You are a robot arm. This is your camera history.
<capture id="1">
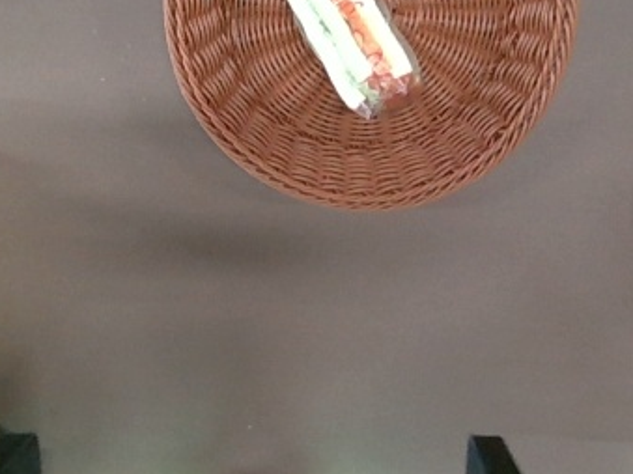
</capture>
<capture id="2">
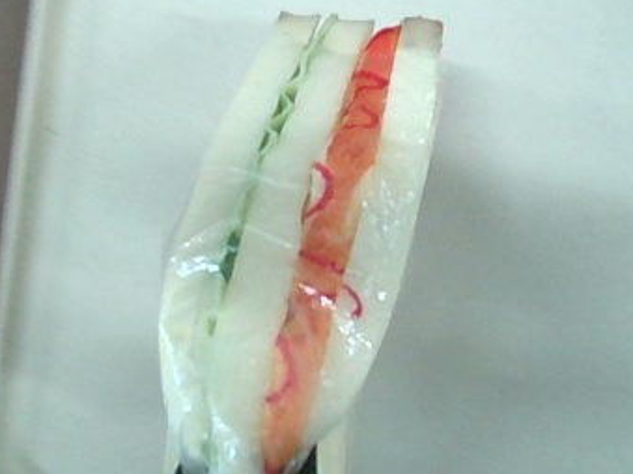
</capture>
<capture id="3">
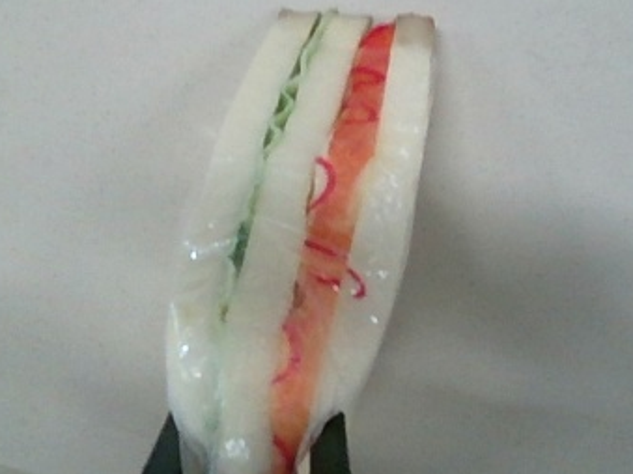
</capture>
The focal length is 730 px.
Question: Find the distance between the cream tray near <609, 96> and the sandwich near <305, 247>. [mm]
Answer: 113

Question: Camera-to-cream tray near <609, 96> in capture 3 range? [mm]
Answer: 208

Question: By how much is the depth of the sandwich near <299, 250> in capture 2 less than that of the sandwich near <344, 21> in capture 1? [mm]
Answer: 339

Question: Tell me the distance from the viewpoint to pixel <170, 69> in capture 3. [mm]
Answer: 219

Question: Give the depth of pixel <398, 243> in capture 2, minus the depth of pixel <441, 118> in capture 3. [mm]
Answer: -78

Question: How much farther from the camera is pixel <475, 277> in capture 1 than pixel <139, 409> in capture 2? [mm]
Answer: 357

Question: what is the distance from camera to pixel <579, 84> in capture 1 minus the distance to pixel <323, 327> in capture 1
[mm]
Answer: -94

